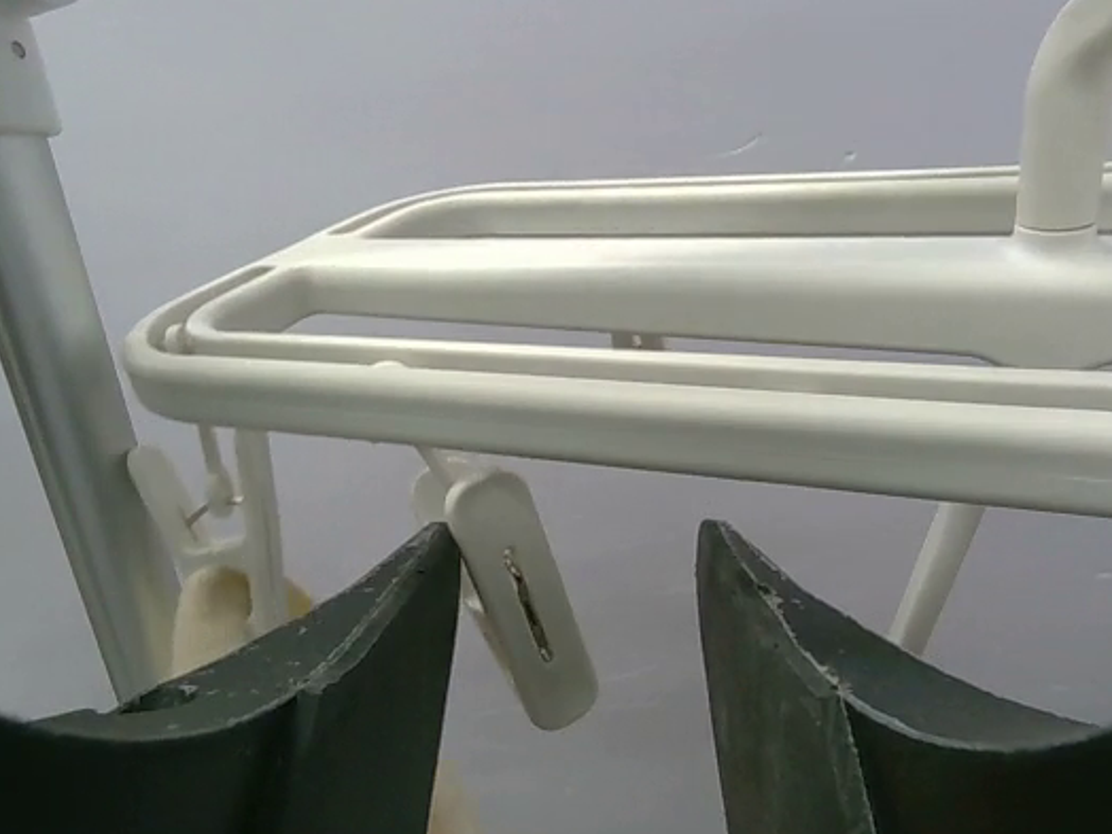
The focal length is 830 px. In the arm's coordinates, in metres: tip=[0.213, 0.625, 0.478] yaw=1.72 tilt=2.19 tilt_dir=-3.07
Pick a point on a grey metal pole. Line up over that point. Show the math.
Grey metal pole: pixel (26, 357)
Going straight down, the gripper lands at: (577, 540)
Gap right in the picture ≈ -0.105 m
Gap up in the picture ≈ 0.023 m
Picture right, in the arm's axes = (cos(yaw), sin(yaw)) = (cos(1.72), sin(1.72)) = (-0.149, 0.989)
Picture up, in the arm's axes = (-sin(yaw), cos(yaw)) = (-0.989, -0.149)
Move = gap right × picture right + gap up × picture up = -0.105 × (-0.149, 0.989) + 0.023 × (-0.989, -0.149) = (-0.007, -0.107) m
New position = tip + move = (0.213, 0.625) + (-0.007, -0.107) = (0.206, 0.518) m
Length of the move = √((-0.007)² + (-0.107)²) = 0.107 m
Lined up before moving (within 0.02 m)? 0.107 ≥ 0.02, so no
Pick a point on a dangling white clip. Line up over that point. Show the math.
Dangling white clip: pixel (525, 601)
Going straight down, the gripper lands at: (577, 540)
Gap right in the picture ≈ -0.009 m
Gap up in the picture ≈ -0.010 m
Picture right, in the arm's axes = (cos(yaw), sin(yaw)) = (cos(1.72), sin(1.72)) = (-0.149, 0.989)
Picture up, in the arm's axes = (-sin(yaw), cos(yaw)) = (-0.989, -0.149)
Move = gap right × picture right + gap up × picture up = -0.009 × (-0.149, 0.989) + (-0.010) × (-0.989, -0.149) = (0.011, -0.007) m
New position = tip + move = (0.213, 0.625) + (0.011, -0.007) = (0.224, 0.618) m
Length of the move = √(0.011² + (-0.007)²) = 0.013 m
Lined up before moving (within 0.02 m)? 0.013 < 0.02, so yes
